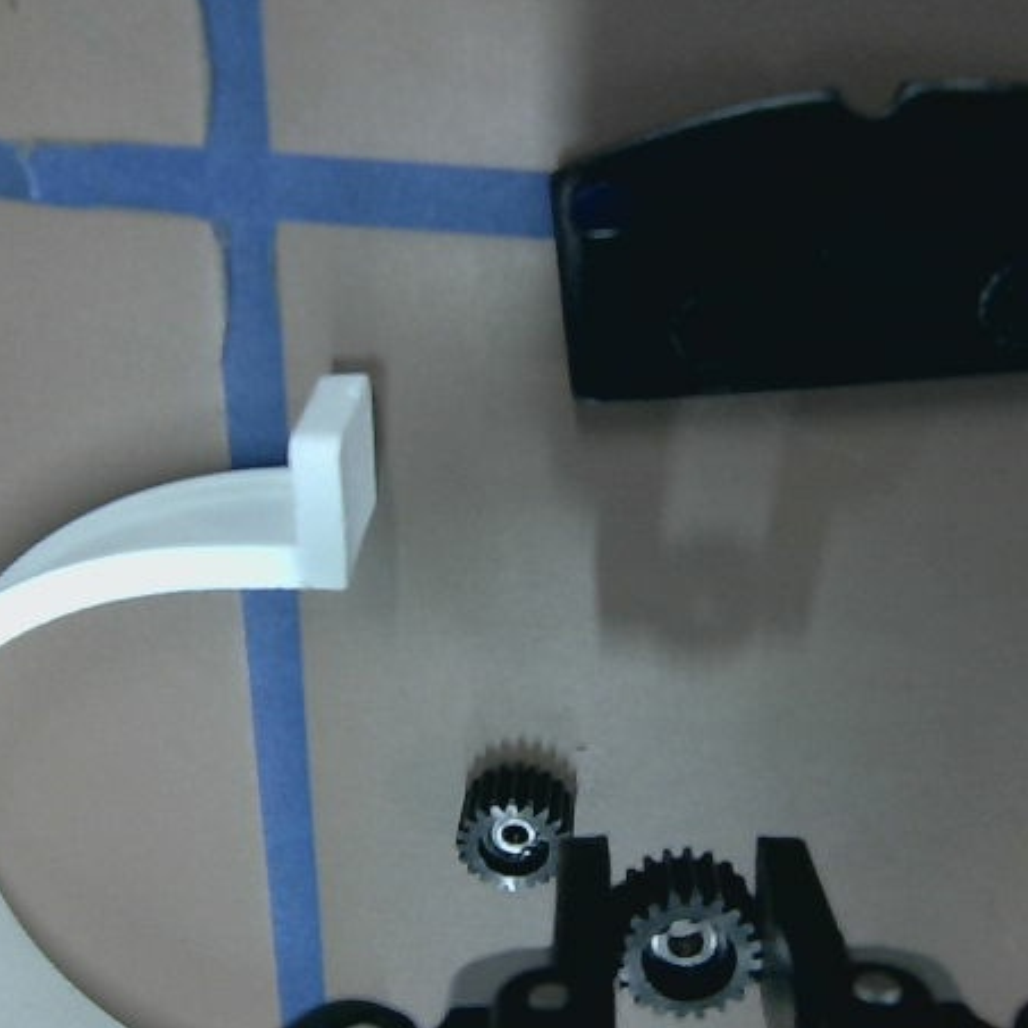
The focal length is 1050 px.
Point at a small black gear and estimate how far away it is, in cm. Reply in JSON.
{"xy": [693, 942], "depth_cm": 15.0}
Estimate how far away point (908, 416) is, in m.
0.170
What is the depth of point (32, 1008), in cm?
21.7
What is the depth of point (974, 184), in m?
0.145
